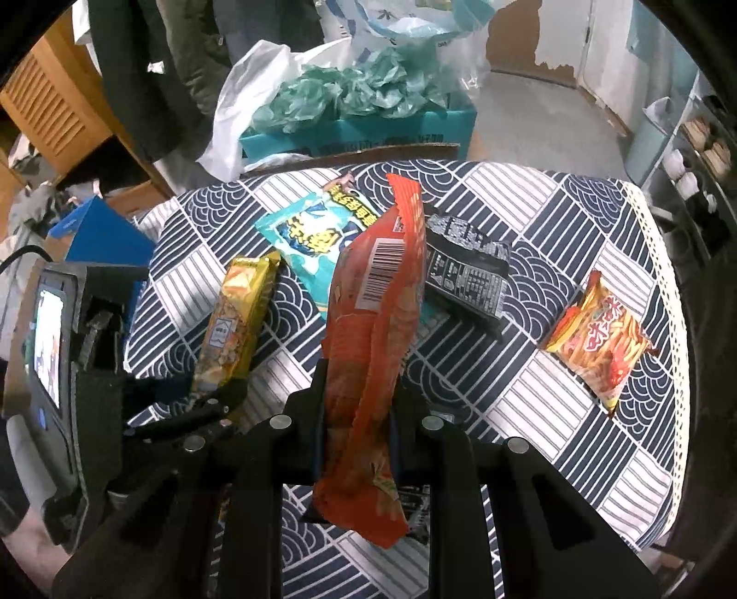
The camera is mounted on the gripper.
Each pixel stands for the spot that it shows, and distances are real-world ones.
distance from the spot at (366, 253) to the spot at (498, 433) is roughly 7 inches
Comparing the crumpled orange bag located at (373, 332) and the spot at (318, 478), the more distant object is the crumpled orange bag located at (373, 332).
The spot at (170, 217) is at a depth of 11 inches.
